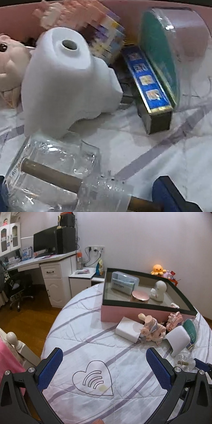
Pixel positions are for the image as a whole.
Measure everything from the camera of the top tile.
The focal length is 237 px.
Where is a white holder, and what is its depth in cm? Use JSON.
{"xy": [69, 83], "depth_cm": 11.1}
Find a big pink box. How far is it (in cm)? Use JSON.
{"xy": [122, 8], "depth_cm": 15.4}
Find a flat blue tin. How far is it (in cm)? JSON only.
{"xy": [148, 83], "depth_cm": 13.7}
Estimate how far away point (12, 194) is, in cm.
10.9
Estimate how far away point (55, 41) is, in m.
0.115
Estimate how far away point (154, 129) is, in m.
0.131
